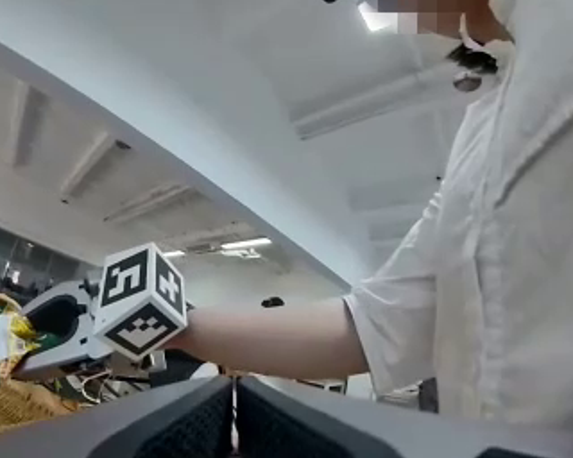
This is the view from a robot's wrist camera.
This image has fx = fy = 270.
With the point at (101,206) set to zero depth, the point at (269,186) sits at -10 ft.
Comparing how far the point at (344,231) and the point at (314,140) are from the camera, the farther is the point at (344,231).
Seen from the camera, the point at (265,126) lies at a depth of 9 ft.
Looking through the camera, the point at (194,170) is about 6 ft away.
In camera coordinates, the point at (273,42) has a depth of 8 ft.
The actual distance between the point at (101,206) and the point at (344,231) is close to 18 ft.
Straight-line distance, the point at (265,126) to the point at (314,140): 3 ft.
